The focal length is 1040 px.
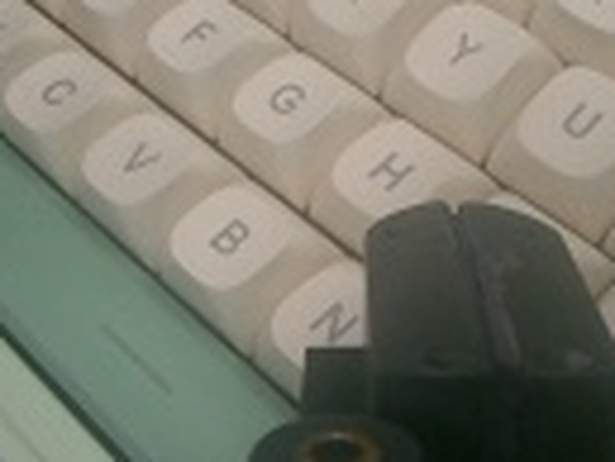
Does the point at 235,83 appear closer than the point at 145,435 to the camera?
No

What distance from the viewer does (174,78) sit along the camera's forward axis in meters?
0.146

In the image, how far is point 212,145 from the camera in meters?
0.145

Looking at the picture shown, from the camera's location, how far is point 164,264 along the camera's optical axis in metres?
0.132

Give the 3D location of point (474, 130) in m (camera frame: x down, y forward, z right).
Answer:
(-0.012, 0.130, 0.021)

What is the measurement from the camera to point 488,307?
0.277 feet

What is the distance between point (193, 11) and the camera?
151mm

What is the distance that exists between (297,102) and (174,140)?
17 millimetres

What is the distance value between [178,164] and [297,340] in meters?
0.032

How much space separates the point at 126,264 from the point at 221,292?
1.6 centimetres

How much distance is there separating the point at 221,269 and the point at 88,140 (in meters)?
0.030

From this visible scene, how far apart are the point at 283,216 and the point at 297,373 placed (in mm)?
22

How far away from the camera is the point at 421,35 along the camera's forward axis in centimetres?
13.7

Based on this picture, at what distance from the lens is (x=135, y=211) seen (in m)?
0.134

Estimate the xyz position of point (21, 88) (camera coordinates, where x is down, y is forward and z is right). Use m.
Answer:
(-0.020, 0.150, -0.040)

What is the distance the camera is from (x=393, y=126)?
0.131 metres

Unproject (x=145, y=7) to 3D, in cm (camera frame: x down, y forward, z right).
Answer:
(-3.2, 15.4, -2.3)

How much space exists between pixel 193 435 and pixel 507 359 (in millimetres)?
51

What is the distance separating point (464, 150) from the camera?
0.433 feet
